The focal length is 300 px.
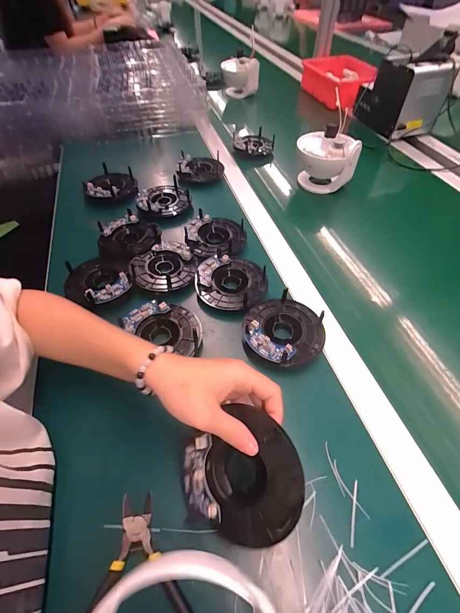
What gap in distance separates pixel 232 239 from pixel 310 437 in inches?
12.24

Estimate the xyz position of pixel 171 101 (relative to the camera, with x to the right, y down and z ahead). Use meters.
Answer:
(-0.148, -0.516, 0.750)

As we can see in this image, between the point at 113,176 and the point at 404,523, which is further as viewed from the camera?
the point at 113,176

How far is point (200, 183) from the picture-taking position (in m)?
0.626

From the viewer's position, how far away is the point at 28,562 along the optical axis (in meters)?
0.223

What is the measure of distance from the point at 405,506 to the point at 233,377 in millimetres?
209

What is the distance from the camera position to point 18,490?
8.97 inches

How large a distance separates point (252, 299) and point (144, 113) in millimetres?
609

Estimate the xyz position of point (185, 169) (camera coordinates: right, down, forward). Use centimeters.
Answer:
(-9.4, -29.0, 63.1)

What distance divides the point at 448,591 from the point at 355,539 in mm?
74

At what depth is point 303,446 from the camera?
307 millimetres

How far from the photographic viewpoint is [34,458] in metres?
0.266

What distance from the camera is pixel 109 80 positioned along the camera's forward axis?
2.646 ft

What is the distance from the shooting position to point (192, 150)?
2.373ft

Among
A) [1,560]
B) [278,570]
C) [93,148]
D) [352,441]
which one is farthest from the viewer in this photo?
[93,148]

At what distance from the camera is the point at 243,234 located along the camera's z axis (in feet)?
1.645

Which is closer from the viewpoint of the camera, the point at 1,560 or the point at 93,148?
the point at 1,560

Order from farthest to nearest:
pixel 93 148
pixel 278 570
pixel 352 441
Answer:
pixel 93 148 → pixel 352 441 → pixel 278 570

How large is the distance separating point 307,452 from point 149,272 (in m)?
0.311

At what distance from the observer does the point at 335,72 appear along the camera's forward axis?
1.181 meters

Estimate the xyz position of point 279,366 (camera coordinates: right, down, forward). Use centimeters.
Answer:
(5.7, 7.0, 34.4)

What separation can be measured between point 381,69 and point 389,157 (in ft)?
0.706
